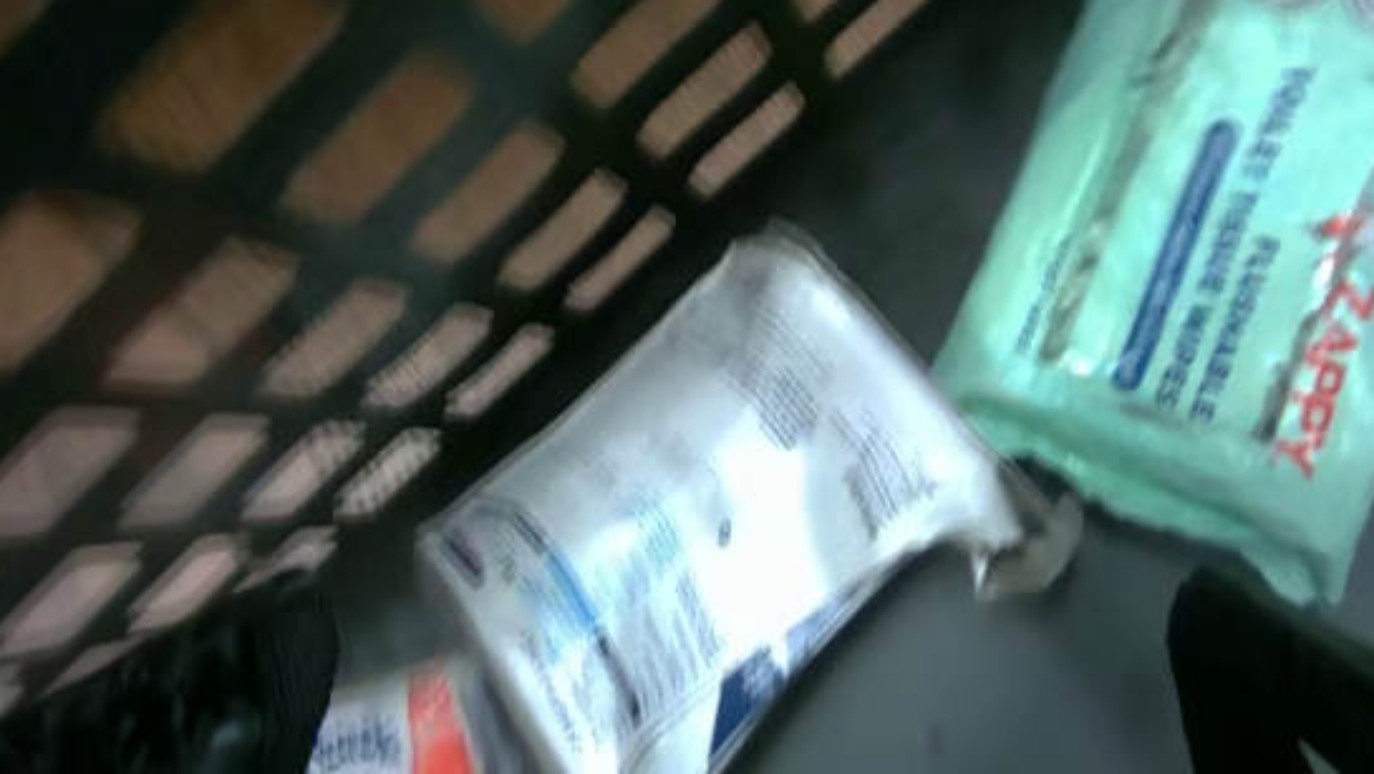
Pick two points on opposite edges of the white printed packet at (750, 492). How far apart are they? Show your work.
Physical span ≈ 10.0 cm
Edge pixels: (500, 691), (915, 362)
Apparent span = √((915 − 500)² + (691 − 362)²) = 530 px
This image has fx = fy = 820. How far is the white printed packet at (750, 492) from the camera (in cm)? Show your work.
Depth = focal length × physical span / apparent span = 820 × 10.0 / 530 = 15.5 cm
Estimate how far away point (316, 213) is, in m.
0.11
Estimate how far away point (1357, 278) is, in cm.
13.5
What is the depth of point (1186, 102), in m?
0.14
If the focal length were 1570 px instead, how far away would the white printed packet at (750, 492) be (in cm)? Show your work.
Depth = focal length × physical span / apparent span = 1570 × 10.0 / 530 = 29.6 cm
